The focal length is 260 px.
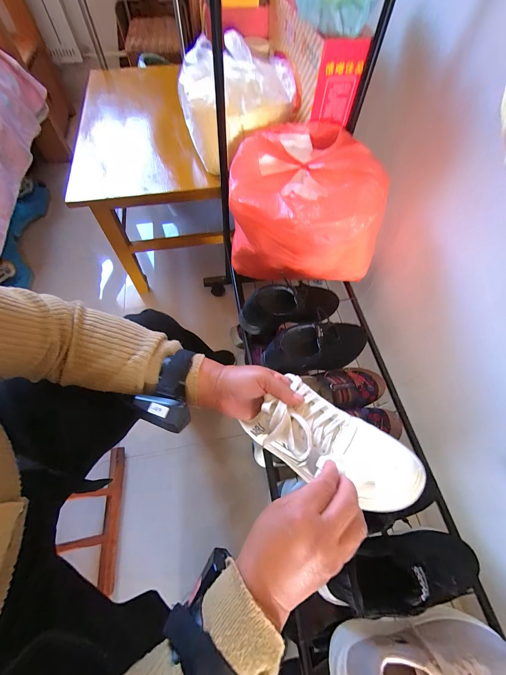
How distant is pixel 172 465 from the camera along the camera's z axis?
0.91m

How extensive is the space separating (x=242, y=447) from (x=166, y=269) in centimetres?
72.7

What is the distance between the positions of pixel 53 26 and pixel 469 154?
1.87 metres

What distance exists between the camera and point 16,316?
0.26m

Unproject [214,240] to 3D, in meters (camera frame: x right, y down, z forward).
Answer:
(-0.120, -0.304, 0.827)

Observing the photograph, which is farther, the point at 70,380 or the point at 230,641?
the point at 70,380

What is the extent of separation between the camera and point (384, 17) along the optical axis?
1.481 feet

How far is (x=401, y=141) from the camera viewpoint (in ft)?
1.94

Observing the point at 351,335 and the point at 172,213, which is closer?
the point at 351,335

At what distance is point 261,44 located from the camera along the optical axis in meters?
0.72

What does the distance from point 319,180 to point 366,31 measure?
0.24 m

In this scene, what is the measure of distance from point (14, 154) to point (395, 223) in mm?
1174

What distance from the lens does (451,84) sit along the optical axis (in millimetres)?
474

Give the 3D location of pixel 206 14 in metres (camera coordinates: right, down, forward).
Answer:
(-0.137, -0.951, 0.778)

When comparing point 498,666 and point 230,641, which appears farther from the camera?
point 498,666

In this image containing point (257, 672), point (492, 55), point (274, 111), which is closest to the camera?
point (257, 672)

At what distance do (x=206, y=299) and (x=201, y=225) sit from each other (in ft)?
2.09

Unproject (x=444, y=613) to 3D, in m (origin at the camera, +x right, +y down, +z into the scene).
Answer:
(0.280, 0.403, 0.386)

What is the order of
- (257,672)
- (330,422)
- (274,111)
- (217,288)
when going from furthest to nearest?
(217,288) > (274,111) > (330,422) > (257,672)

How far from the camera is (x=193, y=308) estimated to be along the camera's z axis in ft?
3.38

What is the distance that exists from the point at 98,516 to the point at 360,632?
0.70m

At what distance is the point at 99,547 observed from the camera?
59.5cm

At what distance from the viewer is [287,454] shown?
33.0 centimetres
